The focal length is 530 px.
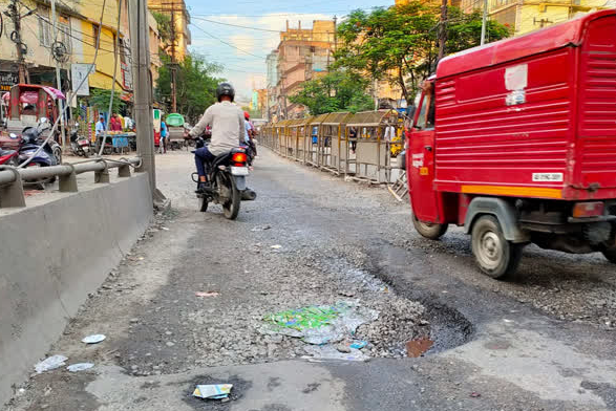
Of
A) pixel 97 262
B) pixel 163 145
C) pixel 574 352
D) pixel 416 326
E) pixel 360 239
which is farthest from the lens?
pixel 163 145

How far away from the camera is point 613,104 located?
402cm

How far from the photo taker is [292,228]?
7.83m

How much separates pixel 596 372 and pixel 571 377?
0.61ft

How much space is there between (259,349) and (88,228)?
2.18 meters

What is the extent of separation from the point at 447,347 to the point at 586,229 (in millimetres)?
1853

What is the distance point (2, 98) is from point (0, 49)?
21.3 feet

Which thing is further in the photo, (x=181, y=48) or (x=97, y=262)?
(x=181, y=48)

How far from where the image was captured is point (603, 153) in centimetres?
405

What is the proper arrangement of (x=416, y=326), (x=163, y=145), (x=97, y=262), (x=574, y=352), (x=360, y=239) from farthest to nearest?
(x=163, y=145) > (x=360, y=239) > (x=97, y=262) > (x=416, y=326) > (x=574, y=352)

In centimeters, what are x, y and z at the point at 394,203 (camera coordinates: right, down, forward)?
(178, -3, 1088)

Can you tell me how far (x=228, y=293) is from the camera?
4562 mm

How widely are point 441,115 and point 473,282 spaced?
6.05 ft

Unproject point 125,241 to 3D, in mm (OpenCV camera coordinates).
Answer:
(-2013, 402, 5941)

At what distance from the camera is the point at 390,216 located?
917cm

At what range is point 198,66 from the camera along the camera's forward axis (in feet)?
208

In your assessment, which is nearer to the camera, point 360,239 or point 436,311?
point 436,311

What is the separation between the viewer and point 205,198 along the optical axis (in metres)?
8.90

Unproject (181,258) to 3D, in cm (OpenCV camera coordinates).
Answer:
(-139, 58, 585)

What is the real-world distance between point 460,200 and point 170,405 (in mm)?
3977

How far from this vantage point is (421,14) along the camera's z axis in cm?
2539

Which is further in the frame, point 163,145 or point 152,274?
point 163,145

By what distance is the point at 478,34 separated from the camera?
25090mm
